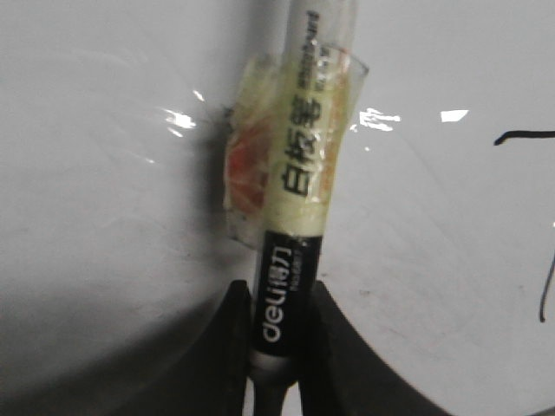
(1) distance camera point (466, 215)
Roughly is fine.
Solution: 16 centimetres
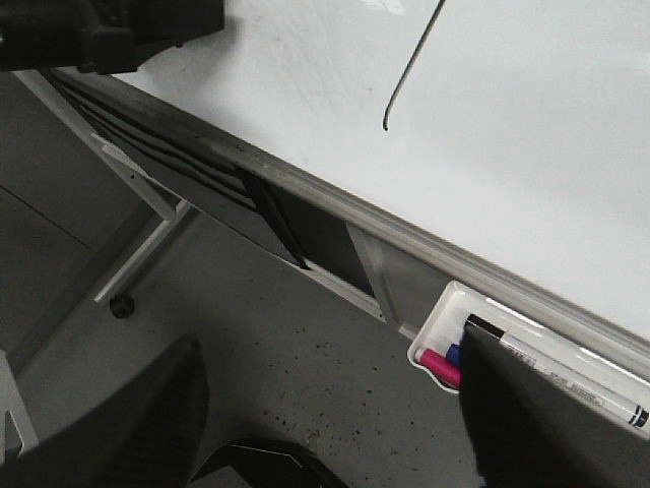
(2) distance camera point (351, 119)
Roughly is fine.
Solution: 31 centimetres
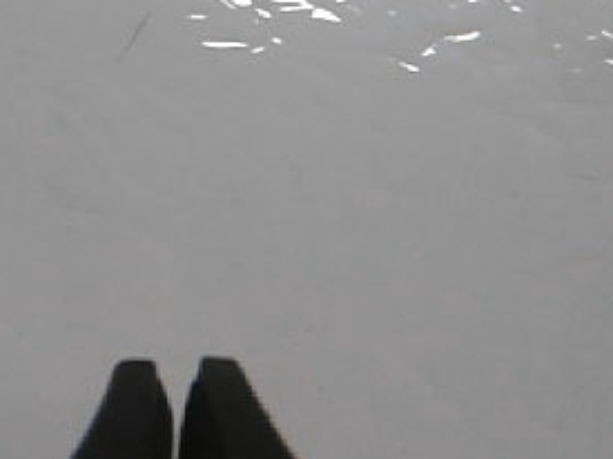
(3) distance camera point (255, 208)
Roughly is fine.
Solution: 28 centimetres
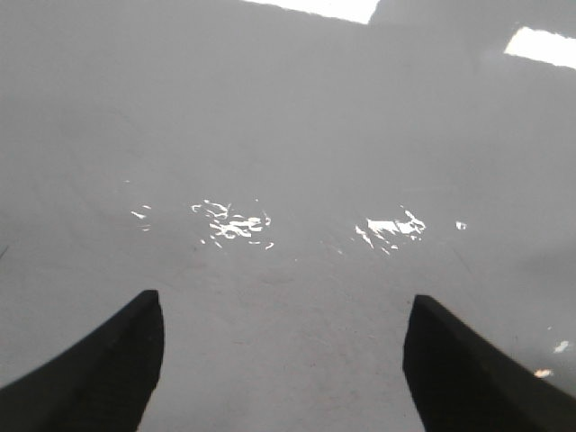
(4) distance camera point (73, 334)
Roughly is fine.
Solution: 21 centimetres
